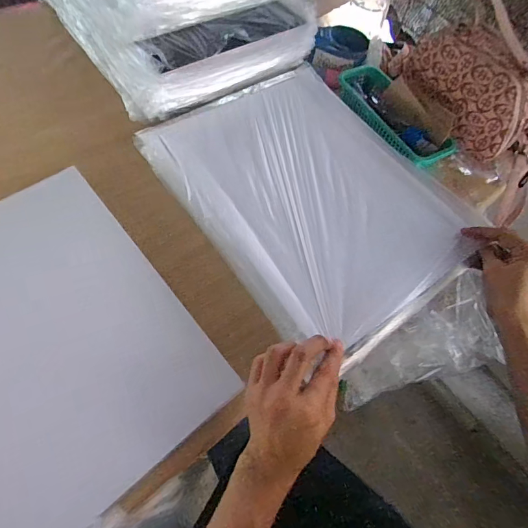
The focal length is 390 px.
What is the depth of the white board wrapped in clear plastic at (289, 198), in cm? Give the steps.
Endpoints: (221, 98), (411, 319)
Real size ≈ 38.0 cm
Apparent size = √((411 - 221)² + (319 - 98)²) = 291 px
Distance from the camera = focal length × real size / apparent size = 390 × 38.0 / 291 = 50.9 cm
